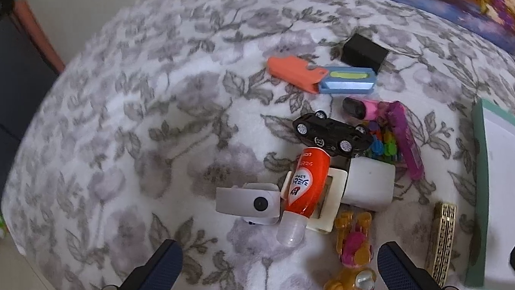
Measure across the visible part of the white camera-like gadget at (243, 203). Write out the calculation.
Real span ≈ 4.9 cm
Edges: (215, 203), (281, 203)
Span in the image = 281 − 215 = 66 px
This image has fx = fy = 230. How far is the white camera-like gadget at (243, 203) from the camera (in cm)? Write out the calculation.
Distance = focal length × real span ÷ span in the image = 230 × 4.9 ÷ 66 = 17.1 cm
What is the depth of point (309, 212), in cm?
16.7
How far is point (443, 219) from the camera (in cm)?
17.5
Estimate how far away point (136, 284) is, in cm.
6.7
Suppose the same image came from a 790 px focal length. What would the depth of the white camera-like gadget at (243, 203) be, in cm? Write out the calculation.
Distance = focal length × real span ÷ span in the image = 790 × 4.9 ÷ 66 = 58.7 cm
